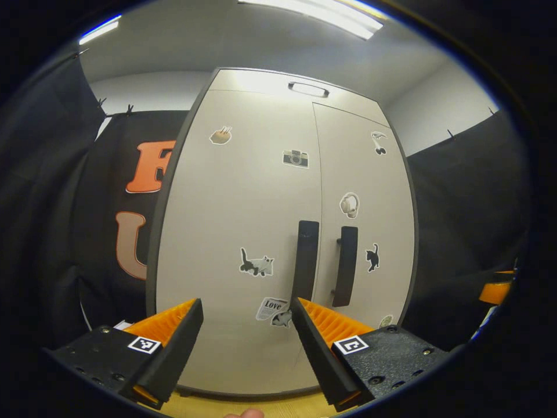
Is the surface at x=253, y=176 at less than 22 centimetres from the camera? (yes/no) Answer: No.
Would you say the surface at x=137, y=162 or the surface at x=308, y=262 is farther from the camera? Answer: The surface at x=137, y=162.
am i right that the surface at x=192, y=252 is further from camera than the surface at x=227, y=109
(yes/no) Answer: No.
